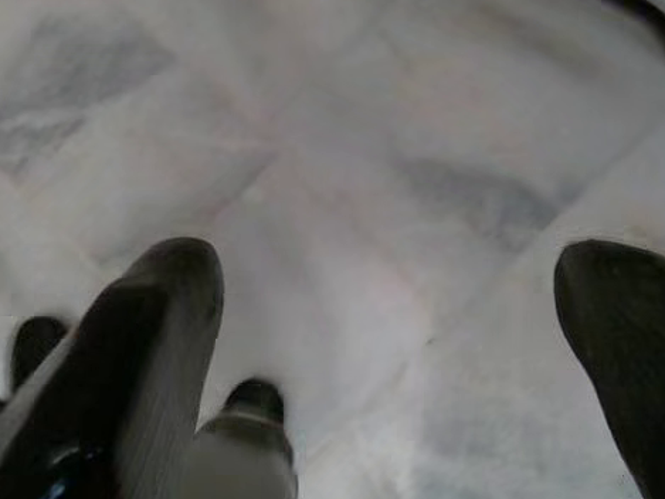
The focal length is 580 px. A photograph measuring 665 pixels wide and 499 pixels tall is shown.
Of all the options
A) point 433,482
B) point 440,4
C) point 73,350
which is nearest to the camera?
point 73,350

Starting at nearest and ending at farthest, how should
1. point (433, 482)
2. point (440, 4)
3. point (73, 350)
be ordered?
point (73, 350) < point (433, 482) < point (440, 4)

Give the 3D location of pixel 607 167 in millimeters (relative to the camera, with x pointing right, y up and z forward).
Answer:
(323, 96, 686)

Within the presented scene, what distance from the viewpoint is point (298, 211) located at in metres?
0.67

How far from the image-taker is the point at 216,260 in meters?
0.10

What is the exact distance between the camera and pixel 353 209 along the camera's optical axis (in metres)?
0.67

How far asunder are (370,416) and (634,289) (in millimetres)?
588

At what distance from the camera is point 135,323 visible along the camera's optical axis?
0.218 ft

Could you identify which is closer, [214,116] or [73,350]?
[73,350]

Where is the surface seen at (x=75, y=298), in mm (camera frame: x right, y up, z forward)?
(-296, -57, 653)

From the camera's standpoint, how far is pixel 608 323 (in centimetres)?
8.4

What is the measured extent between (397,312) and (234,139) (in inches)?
10.94

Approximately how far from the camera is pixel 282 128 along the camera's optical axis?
2.232 feet

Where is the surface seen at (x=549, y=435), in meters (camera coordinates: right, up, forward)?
(0.234, -0.201, 0.642)

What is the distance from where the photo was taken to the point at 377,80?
692 millimetres

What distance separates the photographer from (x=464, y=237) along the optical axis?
0.67 metres

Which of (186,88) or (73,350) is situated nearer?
(73,350)

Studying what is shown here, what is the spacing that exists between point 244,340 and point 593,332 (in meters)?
0.58

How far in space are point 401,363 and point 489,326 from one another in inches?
4.21

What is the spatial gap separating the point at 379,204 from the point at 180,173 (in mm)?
237

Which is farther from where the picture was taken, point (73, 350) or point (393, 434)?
point (393, 434)

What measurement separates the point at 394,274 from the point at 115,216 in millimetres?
333

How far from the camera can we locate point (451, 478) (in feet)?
2.08
